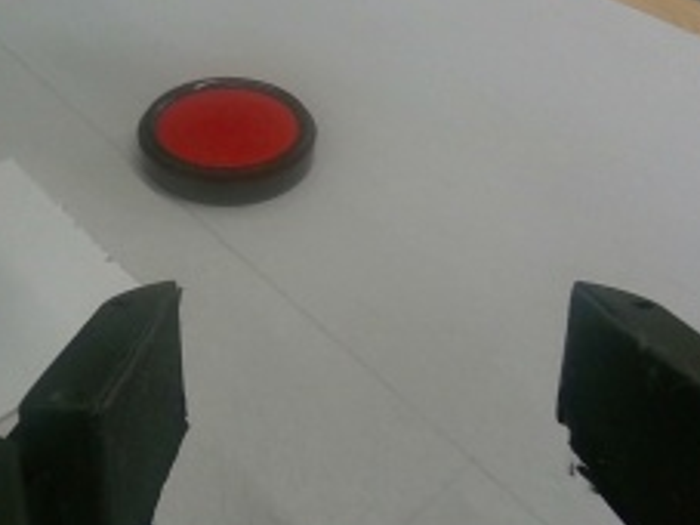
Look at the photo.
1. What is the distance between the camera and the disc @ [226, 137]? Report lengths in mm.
255 mm
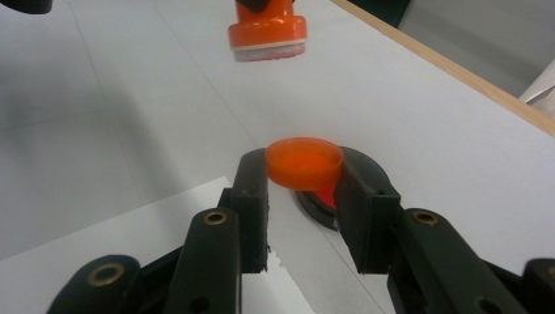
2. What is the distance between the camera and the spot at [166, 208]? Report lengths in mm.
176 mm
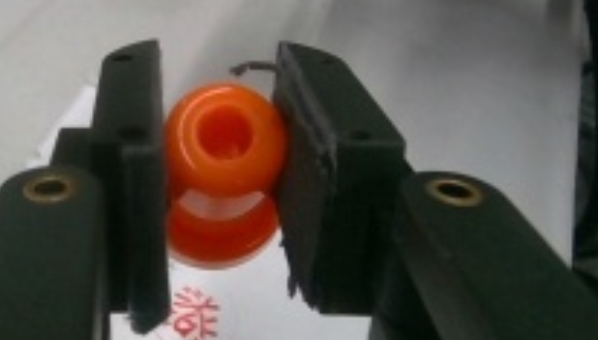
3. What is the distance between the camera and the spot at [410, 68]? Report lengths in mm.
257 mm
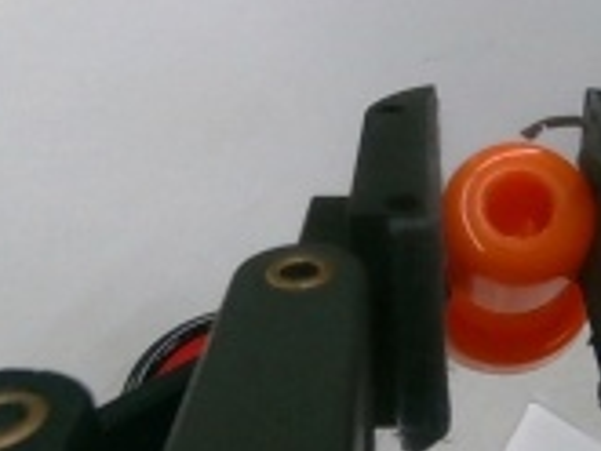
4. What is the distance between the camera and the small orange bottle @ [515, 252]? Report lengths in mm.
94 mm
